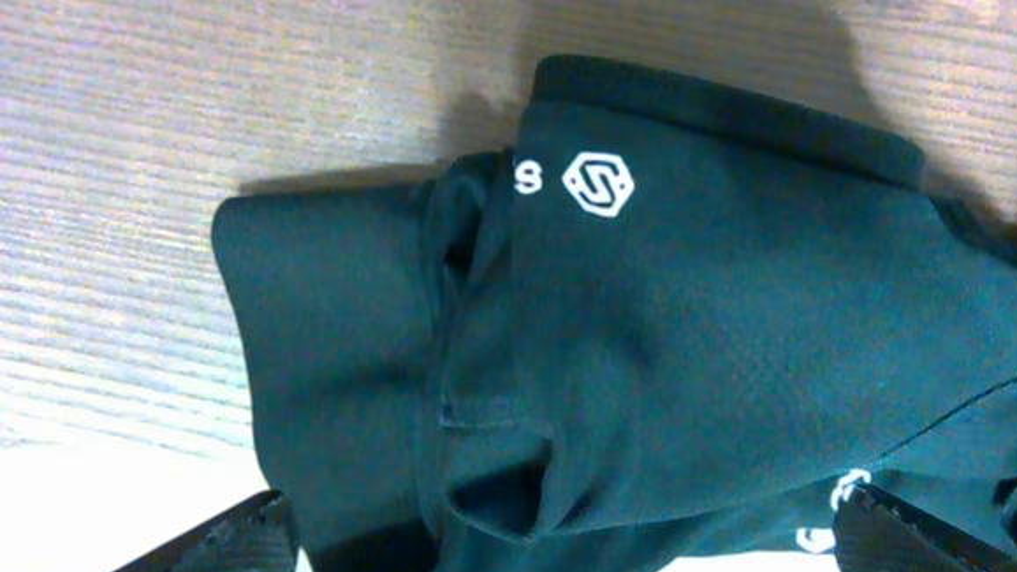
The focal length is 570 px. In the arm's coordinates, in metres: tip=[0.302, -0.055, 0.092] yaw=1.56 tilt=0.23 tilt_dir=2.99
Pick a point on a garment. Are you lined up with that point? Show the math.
Garment: pixel (604, 342)
Going straight down, the gripper lands at: (556, 406)
Gap right in the image ~ 0.012 m
Gap up in the image ~ 0.016 m
Image right, in the arm's axes = (cos(yaw), sin(yaw)) = (cos(1.56), sin(1.56)) = (0.011, 1.000)
Image up, in the arm's axes = (-sin(yaw), cos(yaw)) = (-1.000, 0.011)
Move = gap right * image right + gap up * image up = 0.012 * (0.011, 1.000) + 0.016 * (-1.000, 0.011) = (-0.016, 0.012) m
Goal = tip + move = (0.302, -0.055) + (-0.016, 0.012) = (0.286, -0.043) m
Length of the move = sqrt((-0.016)**2 + 0.012**2) = 0.02000 m
Lined up (within 0.02 m)? 0.02000 >= 0.02, so no
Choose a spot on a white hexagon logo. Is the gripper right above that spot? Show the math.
White hexagon logo: pixel (595, 176)
Going straight down, the gripper lands at: (556, 406)
Gap right in the image ~ 0.009 m
Gap up in the image ~ 0.057 m
Image right, in the arm's axes = (cos(yaw), sin(yaw)) = (cos(1.56), sin(1.56)) = (0.011, 1.000)
Image up, in the arm's axes = (-sin(yaw), cos(yaw)) = (-1.000, 0.011)
Move = gap right * image right + gap up * image up = 0.009 * (0.011, 1.000) + 0.057 * (-1.000, 0.011) = (-0.057, 0.010) m
Goal = tip + move = (0.302, -0.055) + (-0.057, 0.010) = (0.245, -0.045) m
Length of the move = sqrt((-0.057)**2 + 0.010**2) = 0.058 m
Lined up (within 0.02 m)? 0.058 >= 0.02, so no
